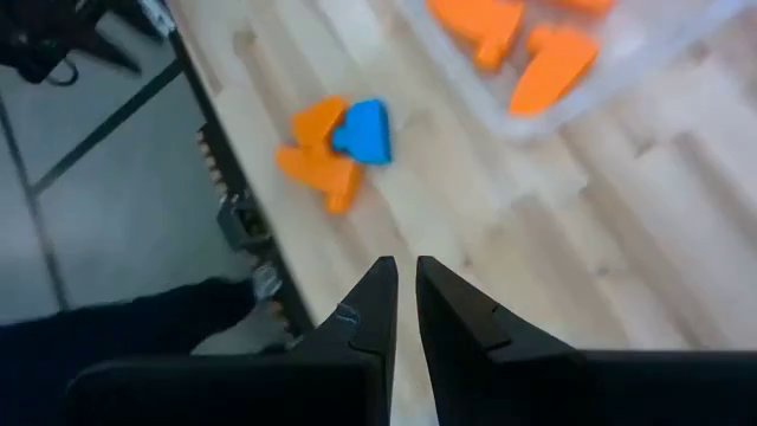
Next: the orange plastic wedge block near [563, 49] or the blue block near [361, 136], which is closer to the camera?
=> the orange plastic wedge block
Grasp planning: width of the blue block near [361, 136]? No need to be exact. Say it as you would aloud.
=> six centimetres
